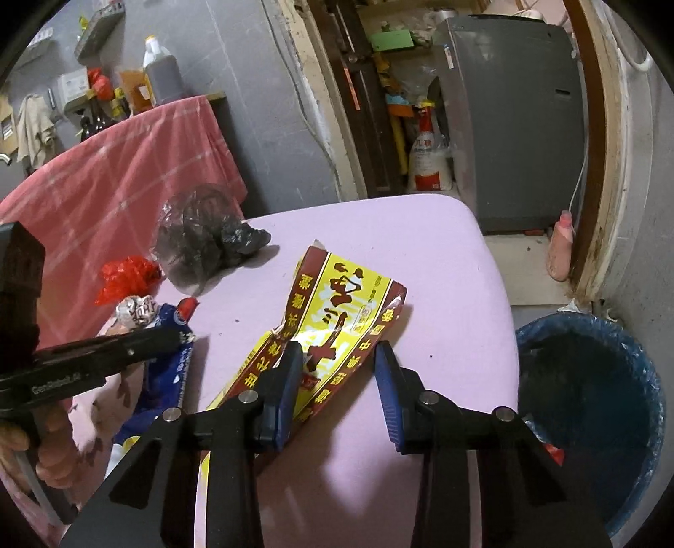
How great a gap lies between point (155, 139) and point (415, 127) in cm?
129.5

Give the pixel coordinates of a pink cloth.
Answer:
(110,168)

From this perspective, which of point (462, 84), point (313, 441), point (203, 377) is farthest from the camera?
point (462, 84)

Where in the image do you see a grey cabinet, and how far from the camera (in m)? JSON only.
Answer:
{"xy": [513, 118], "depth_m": 0.564}

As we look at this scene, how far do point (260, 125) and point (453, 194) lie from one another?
1.094 meters

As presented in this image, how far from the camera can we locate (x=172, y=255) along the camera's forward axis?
0.223 meters

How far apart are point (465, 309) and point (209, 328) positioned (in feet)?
0.610

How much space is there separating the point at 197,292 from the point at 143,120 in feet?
1.174

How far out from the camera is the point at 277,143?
538mm

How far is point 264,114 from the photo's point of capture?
491 millimetres

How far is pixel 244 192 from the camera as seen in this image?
577mm

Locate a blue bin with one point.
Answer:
(590, 405)

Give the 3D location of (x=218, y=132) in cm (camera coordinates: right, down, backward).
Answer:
(-25.9, -33.1, -46.7)

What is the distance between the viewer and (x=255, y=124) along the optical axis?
0.514 m

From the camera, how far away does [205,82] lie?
1.463 ft

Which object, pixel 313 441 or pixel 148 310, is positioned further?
pixel 148 310

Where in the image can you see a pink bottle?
(560, 243)

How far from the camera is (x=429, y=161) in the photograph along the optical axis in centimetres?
122.0

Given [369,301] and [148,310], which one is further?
[148,310]

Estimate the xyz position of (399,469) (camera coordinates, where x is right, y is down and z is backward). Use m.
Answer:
(0.026, 0.075, -0.081)

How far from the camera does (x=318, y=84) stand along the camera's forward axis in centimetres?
42.8
